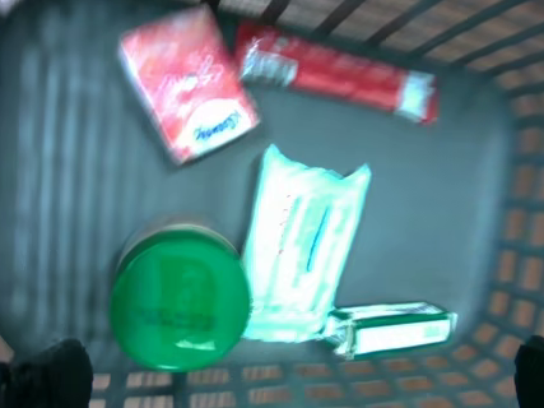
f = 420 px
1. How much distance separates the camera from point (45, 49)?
Roughly 0.240 m.
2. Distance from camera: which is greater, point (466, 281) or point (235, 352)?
Point (466, 281) lies farther out.
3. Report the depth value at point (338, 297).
It's about 0.307 m away.
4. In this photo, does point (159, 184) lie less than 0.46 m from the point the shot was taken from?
Yes.
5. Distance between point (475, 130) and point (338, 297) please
About 0.173 m apart.
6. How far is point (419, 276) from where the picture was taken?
It's roughly 0.325 m from the lens.
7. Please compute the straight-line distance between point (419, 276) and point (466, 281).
It's about 0.047 m.
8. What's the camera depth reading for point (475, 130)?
Its depth is about 0.321 m.
